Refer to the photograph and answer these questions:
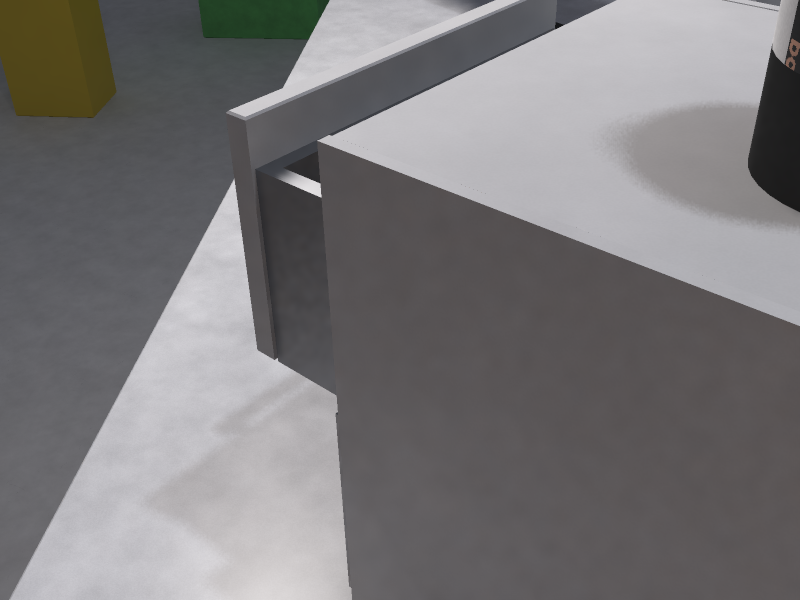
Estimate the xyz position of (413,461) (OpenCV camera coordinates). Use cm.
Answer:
(0.5, 6.6, 38.4)

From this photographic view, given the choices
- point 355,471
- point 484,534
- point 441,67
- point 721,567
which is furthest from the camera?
point 441,67

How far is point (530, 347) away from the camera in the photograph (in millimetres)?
308

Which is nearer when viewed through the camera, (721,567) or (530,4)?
(721,567)

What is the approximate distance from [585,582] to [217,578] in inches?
9.47

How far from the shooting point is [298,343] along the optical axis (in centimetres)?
42.4

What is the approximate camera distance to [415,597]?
43.4cm

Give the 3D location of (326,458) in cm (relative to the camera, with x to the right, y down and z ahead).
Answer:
(-4.6, 9.8, 58.5)

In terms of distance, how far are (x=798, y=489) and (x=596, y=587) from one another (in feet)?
0.337

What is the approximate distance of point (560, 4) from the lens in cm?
130.5

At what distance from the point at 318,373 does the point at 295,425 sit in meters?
0.194

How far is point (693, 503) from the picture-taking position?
29.1 cm

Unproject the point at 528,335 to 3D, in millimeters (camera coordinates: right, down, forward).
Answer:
(42, 12, 306)

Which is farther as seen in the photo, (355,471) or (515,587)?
(355,471)

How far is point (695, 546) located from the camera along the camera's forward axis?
0.298 metres

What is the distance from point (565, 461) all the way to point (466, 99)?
0.142 metres

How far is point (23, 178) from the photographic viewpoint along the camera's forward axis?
2.751 metres

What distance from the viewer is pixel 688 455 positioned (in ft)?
0.929

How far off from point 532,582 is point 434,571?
0.194 ft

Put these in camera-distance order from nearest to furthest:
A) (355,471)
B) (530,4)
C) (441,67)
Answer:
(355,471) < (441,67) < (530,4)

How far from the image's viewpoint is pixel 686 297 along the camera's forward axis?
258 mm

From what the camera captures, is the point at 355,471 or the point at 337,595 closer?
the point at 355,471

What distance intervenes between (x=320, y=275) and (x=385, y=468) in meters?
0.087
